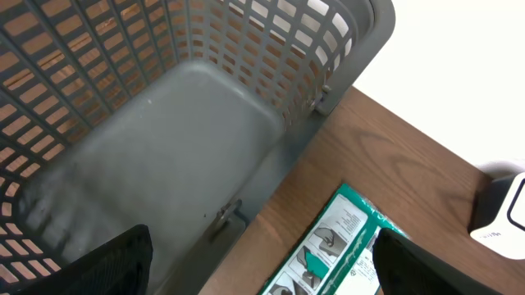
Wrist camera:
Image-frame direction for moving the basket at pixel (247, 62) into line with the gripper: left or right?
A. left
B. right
B. right
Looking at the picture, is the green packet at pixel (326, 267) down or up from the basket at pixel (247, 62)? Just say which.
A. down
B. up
A. down
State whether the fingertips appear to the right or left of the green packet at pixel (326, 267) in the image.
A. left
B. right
A. left
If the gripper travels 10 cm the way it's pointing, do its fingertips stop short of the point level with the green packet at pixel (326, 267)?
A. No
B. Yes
B. Yes
